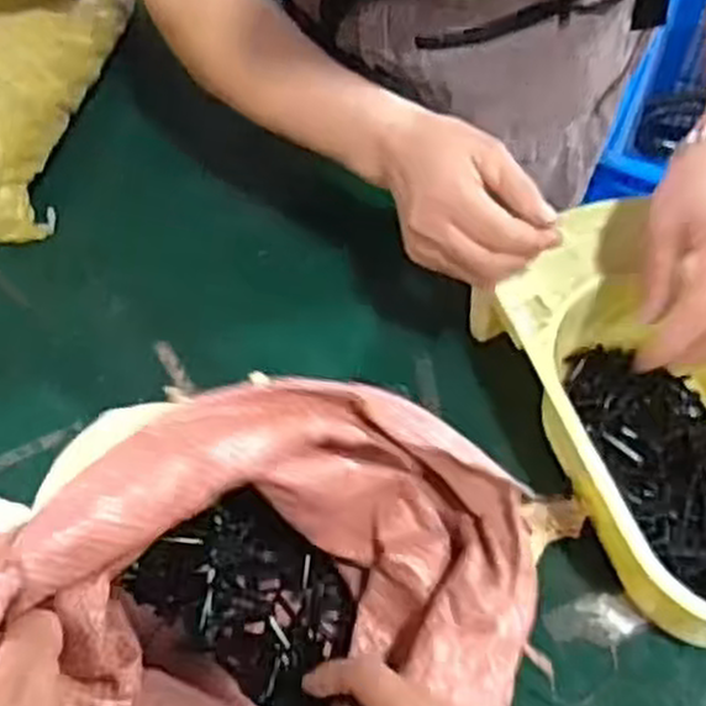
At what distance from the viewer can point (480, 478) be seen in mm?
488

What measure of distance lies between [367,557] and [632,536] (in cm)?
14.7

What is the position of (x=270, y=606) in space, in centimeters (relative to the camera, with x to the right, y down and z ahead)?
(-5.2, 16.1, 58.5)

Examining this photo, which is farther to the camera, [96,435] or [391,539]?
[391,539]

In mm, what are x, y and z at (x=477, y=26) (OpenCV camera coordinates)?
(102, -269, 779)

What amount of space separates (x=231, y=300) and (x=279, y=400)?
0.290 metres

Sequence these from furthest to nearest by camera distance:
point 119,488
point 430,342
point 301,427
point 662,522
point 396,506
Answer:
1. point 430,342
2. point 662,522
3. point 396,506
4. point 301,427
5. point 119,488

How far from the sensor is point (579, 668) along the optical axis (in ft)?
1.869

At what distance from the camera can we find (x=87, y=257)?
2.452 ft

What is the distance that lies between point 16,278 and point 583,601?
1.597 ft

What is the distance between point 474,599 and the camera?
0.470 metres

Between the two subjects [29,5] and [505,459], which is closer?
[505,459]

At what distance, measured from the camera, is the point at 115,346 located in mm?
706

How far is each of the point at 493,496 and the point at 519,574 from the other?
41 mm

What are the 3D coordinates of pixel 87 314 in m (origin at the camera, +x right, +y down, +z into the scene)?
(-0.208, -0.030, 0.720)

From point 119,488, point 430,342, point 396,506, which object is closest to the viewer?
point 119,488

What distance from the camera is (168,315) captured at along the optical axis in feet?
2.380

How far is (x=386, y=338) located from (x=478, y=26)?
27.9cm

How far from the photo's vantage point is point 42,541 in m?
0.377

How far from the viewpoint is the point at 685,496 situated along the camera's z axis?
59.8 cm

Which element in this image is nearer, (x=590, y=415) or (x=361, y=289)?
(x=590, y=415)

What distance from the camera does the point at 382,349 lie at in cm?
70.2

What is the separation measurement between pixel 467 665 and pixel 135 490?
192mm
